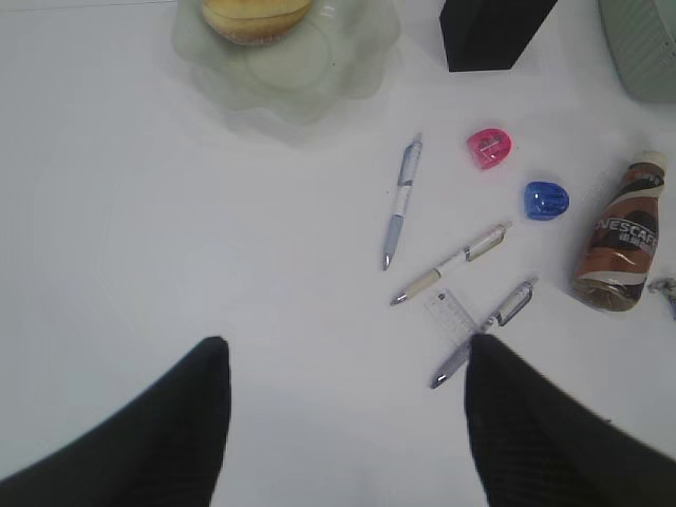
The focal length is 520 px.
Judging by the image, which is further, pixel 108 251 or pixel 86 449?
pixel 108 251

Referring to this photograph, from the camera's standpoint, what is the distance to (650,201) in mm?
488

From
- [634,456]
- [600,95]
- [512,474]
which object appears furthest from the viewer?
[600,95]

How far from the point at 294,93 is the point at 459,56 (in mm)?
175

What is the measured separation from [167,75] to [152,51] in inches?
1.26

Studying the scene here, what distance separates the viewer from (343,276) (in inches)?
19.30

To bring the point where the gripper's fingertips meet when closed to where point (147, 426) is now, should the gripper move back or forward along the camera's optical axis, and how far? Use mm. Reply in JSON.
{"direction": "back", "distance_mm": 39}

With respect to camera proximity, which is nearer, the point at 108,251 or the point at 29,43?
the point at 108,251

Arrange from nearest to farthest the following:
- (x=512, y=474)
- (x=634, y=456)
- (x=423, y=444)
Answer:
(x=634, y=456)
(x=512, y=474)
(x=423, y=444)

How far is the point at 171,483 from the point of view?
8.4 cm

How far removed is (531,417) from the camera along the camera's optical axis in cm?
8.4

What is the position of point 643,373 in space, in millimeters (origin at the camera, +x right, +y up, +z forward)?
(286, -129, 492)

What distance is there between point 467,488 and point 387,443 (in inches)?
3.07

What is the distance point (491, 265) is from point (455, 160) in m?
0.114

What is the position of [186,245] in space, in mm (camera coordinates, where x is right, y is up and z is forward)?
(-142, -9, 486)

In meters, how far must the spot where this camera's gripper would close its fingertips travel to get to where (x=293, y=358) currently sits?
0.357

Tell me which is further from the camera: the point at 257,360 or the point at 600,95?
the point at 600,95

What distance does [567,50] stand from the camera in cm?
58.3

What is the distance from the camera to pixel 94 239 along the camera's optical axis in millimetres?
480

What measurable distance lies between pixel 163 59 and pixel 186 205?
16.0cm

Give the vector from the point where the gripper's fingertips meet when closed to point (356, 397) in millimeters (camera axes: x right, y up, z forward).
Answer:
(13, -111, 341)

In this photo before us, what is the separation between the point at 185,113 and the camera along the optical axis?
1.713 feet

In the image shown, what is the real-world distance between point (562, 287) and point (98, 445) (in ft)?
1.641

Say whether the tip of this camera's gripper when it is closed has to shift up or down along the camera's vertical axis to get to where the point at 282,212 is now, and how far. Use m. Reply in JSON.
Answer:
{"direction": "up", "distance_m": 0.054}

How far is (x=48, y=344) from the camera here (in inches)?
17.80

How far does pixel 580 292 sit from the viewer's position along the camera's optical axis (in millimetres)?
491

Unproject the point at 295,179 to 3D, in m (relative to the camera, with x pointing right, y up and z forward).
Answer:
(-0.043, 0.057, 0.513)
